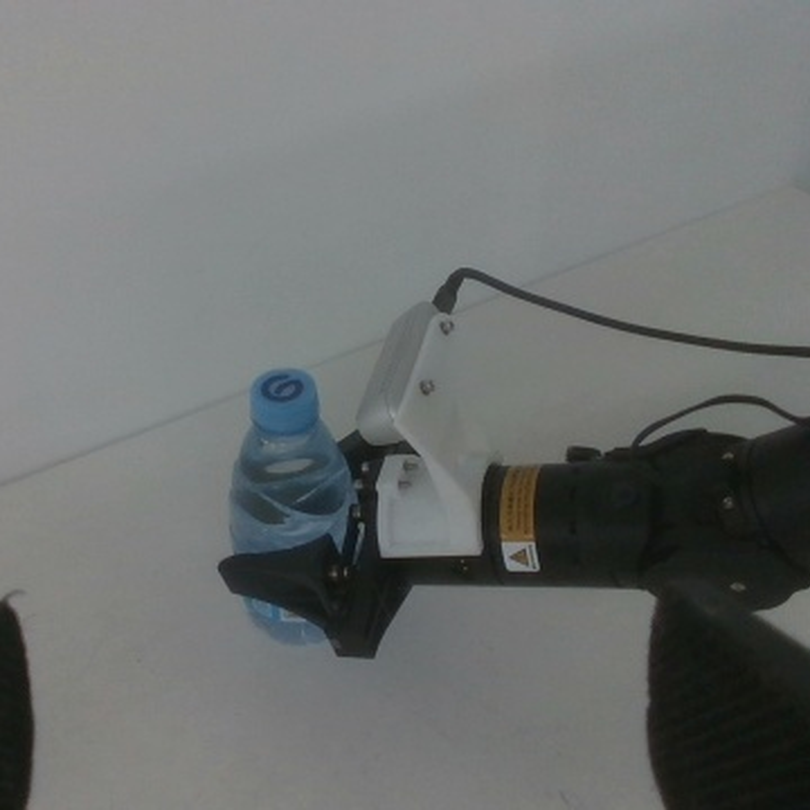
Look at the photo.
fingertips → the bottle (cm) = 37
